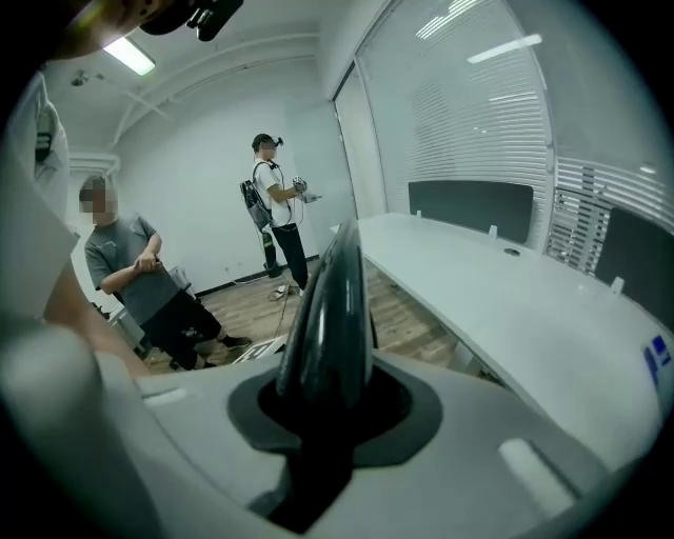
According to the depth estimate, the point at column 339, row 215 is 234 cm from the camera.
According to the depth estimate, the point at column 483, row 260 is 42 cm from the camera.
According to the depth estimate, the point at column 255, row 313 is 169 cm from the camera.
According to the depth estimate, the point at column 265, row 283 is 230 cm from the camera.
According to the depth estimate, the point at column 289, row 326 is 142 cm from the camera.
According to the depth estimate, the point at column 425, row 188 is 86 cm from the camera.
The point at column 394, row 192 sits 121 cm from the camera.
